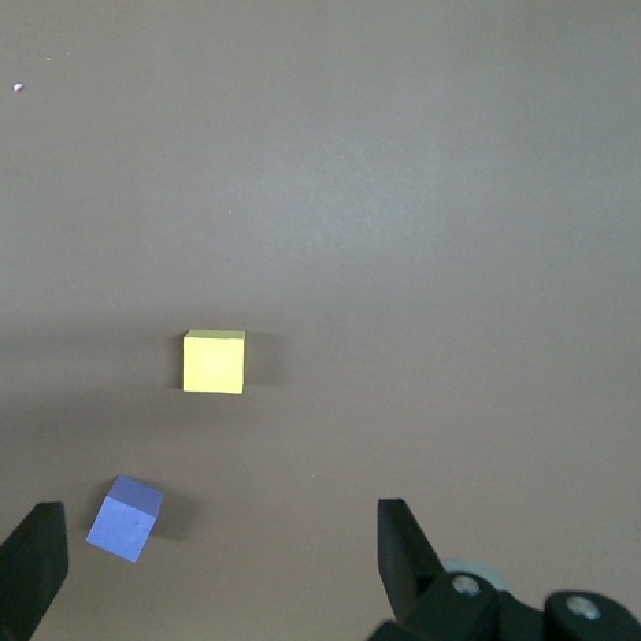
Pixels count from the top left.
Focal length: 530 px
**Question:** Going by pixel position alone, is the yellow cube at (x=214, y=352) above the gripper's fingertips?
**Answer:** Yes.

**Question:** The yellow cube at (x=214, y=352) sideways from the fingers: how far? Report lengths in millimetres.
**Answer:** 32 mm left.

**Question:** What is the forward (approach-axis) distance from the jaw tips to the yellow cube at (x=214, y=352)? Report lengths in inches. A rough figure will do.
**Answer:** Roughly 16 in.

